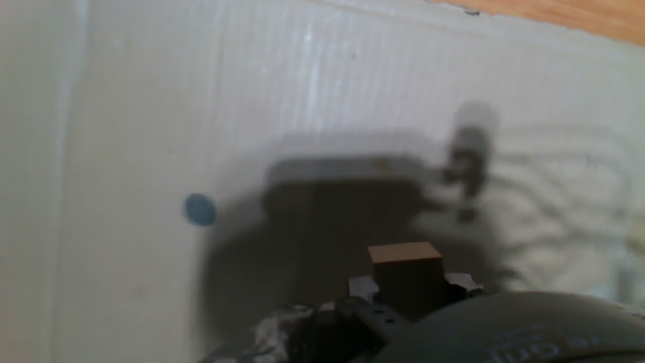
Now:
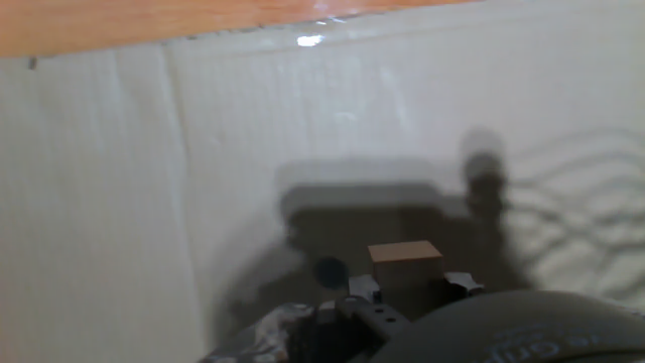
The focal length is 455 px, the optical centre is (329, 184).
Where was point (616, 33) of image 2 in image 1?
[536, 71]
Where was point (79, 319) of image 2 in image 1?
out of view
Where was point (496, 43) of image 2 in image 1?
[422, 43]
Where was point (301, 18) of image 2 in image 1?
out of view
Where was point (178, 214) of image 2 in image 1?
[65, 107]
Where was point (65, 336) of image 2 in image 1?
out of view
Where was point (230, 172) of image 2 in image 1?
[128, 82]
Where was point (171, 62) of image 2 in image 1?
out of view
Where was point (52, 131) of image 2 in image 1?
out of view
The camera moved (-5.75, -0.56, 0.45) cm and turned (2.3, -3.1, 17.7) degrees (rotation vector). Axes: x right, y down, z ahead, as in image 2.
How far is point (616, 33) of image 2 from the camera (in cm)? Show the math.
Same point in image 1: (536, 71)
Lens distortion: small
Without the rotation = (536, 71) rotated by (-2.3, 3.1, -17.7) degrees = (521, 26)
Shift in x = 521 - 616 = -95 px
Pixels from centre = 521 - 329 = 192 px
Depth = (focal length * move right - pixels from centre * move ahead) / shift = (455 * (-5.75) - 192 * 0.45) / (-95) = (-2616.25 - 86.4) / (-95) = -2702.65 / (-95) = 28.4 cm
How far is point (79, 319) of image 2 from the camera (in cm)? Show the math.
Same point in image 1: out of view, so can't triangulate
Estimated depth ~ 28.7 cm
